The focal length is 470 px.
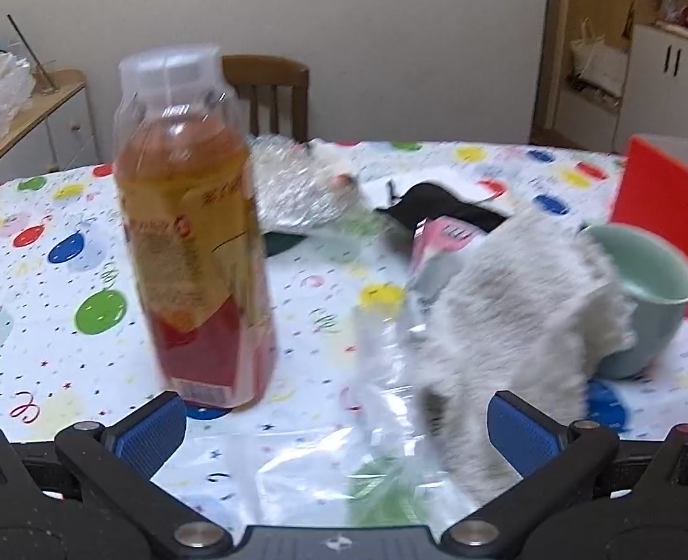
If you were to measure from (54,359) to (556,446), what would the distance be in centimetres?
31.4

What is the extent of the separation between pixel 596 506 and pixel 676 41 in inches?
104.60

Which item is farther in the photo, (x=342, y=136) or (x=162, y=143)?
(x=342, y=136)

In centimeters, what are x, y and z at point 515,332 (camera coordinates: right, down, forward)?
(8.7, 2.6, 22.6)

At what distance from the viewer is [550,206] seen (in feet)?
1.559

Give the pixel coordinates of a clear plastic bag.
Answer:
(368,430)

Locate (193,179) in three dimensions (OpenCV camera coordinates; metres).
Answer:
(-0.062, -0.041, 0.183)

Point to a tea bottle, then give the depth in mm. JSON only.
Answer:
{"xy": [198, 242], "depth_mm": 195}

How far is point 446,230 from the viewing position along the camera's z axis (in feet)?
0.927

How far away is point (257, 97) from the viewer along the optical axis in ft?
3.694

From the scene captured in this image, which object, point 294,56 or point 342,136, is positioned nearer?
point 294,56

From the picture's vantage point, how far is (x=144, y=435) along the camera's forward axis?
10.6 cm

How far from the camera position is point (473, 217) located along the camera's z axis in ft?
0.991

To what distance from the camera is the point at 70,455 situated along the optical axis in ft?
0.247

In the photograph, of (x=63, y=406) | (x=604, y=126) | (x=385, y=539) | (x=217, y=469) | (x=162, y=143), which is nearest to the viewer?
(x=385, y=539)

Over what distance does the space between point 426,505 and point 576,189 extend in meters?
0.460

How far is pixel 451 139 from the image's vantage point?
1.352 metres

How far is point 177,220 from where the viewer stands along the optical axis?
0.187 m

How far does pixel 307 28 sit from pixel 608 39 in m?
2.496
